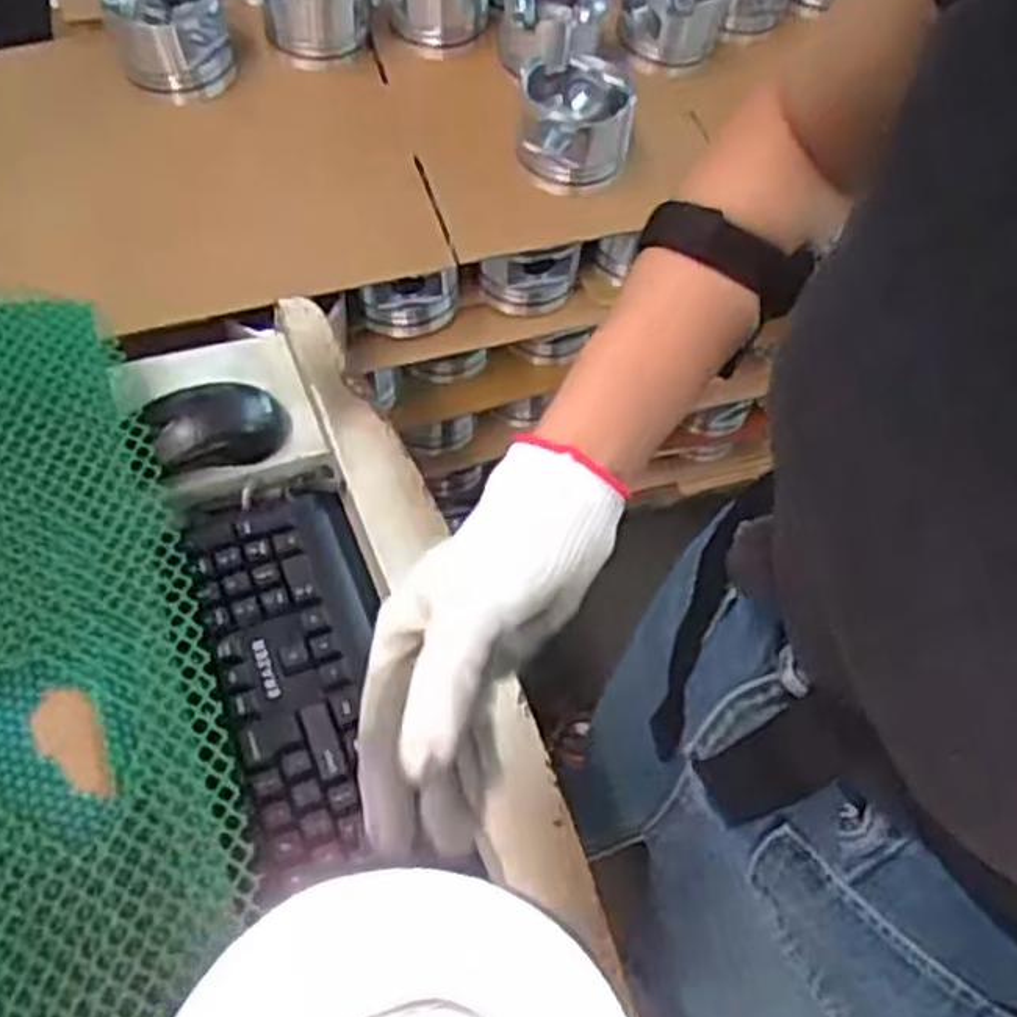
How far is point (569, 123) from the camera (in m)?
0.989
